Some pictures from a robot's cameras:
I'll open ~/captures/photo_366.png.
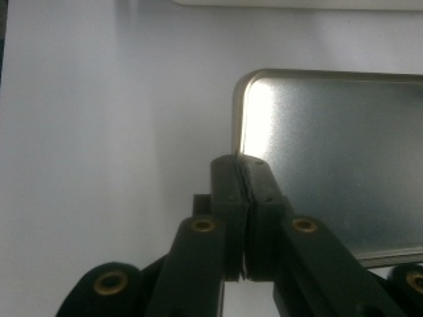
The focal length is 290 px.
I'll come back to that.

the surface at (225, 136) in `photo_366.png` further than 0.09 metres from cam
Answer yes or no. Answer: Yes.
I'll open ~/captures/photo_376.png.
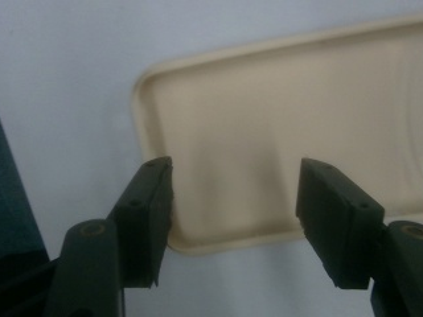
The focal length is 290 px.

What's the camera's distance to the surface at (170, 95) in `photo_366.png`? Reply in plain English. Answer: About 0.204 metres.
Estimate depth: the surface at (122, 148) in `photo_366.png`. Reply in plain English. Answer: Roughly 0.188 metres.
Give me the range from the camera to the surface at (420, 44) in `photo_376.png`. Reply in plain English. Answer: The camera is 0.122 metres from the surface at (420, 44) in `photo_376.png`.
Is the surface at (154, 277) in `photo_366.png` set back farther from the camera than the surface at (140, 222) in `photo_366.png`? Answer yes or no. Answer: No.
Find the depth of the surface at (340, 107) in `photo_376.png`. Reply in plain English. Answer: About 0.125 metres.
